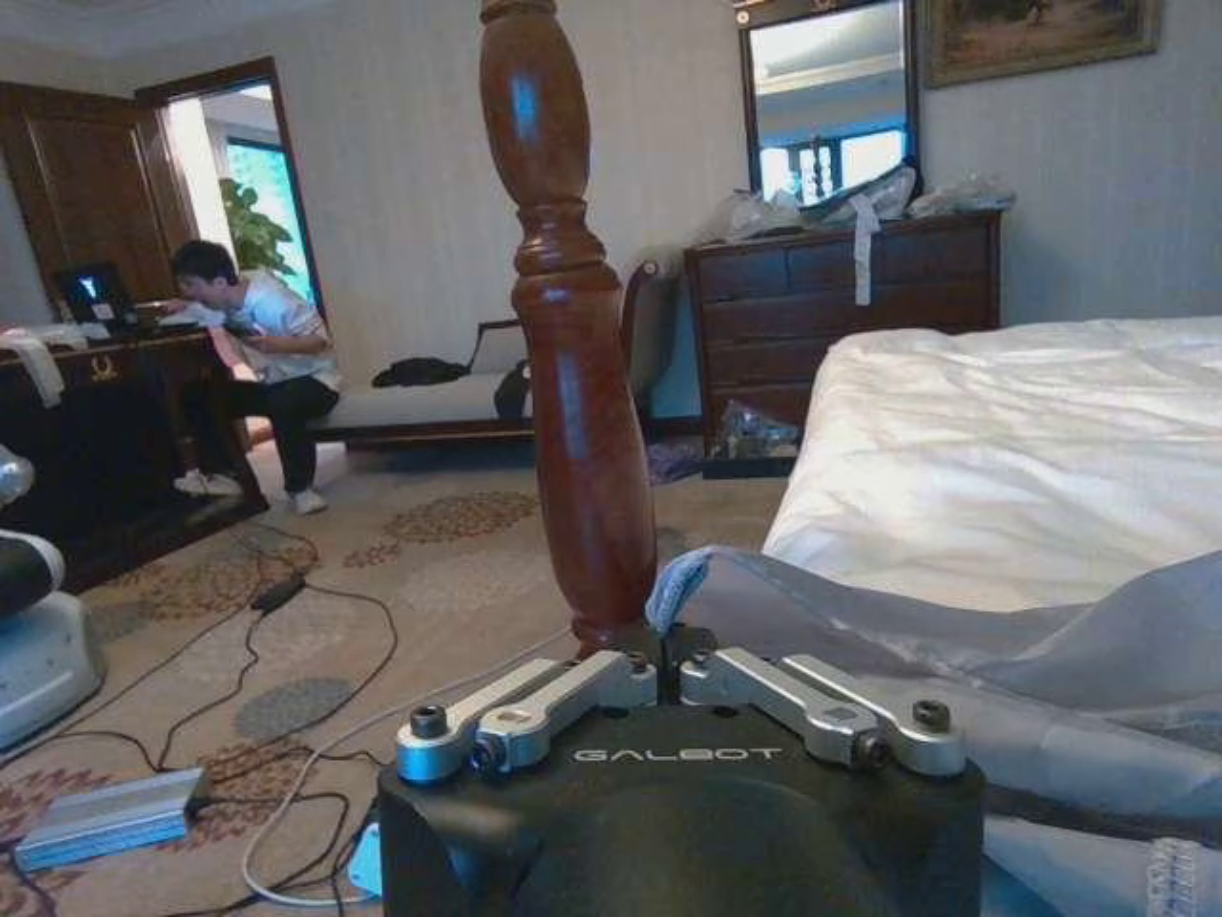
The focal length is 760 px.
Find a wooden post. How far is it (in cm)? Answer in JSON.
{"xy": [566, 291], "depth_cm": 58.7}
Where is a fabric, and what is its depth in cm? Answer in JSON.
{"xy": [1024, 467], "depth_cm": 62.6}
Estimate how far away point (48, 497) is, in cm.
261.4
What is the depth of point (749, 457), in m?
2.942
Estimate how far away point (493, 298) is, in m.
3.859
